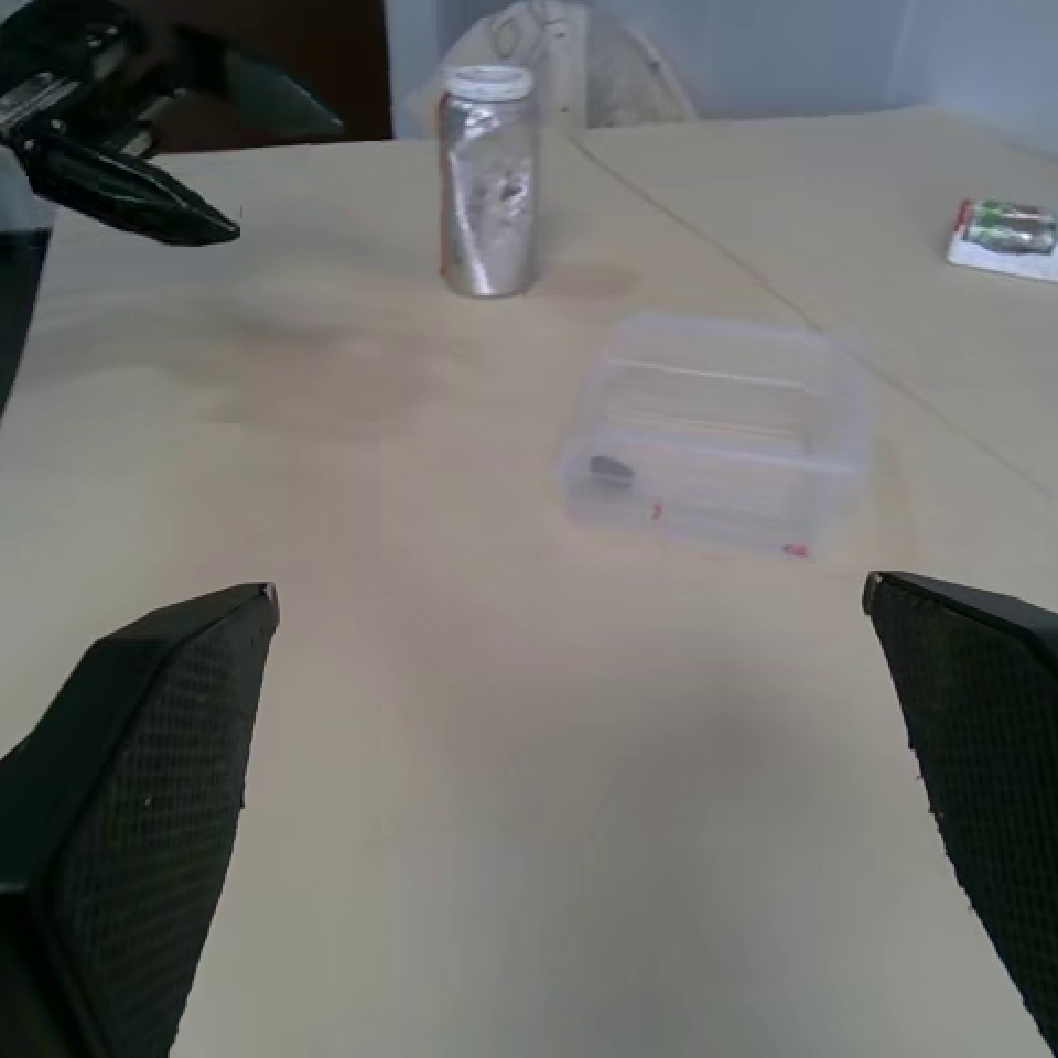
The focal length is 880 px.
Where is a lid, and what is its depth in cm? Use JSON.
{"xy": [470, 82], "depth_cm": 43.0}
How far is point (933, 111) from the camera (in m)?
0.853
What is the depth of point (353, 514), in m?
0.326
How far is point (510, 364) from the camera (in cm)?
42.1
